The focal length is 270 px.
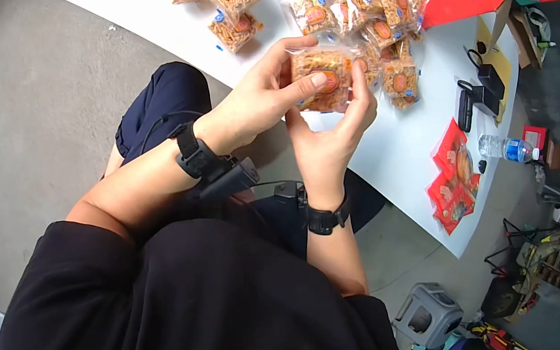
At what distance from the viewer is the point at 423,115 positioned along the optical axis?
0.571 meters

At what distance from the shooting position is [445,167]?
61.1cm

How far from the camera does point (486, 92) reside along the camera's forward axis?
59.7cm

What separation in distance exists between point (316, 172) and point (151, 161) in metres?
0.178

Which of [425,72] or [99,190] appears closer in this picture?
[99,190]

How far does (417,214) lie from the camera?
0.627 meters

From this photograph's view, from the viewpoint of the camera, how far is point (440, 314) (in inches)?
48.77

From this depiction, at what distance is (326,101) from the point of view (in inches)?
11.91

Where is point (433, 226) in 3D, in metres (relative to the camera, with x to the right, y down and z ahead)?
(0.431, 0.145, 0.669)

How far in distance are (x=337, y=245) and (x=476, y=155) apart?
667 mm

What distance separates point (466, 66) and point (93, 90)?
3.806 feet

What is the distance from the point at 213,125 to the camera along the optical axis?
258mm

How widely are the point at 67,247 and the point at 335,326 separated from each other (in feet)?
0.781

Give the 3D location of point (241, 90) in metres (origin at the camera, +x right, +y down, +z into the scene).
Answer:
(-0.037, -0.082, 0.255)

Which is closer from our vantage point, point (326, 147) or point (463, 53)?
point (326, 147)

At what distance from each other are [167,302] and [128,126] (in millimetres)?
536

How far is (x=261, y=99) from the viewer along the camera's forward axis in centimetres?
25.0

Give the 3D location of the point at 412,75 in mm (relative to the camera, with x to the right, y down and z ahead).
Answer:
(258, -182, 451)

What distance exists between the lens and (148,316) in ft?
0.477

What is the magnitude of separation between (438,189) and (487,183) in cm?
39.4
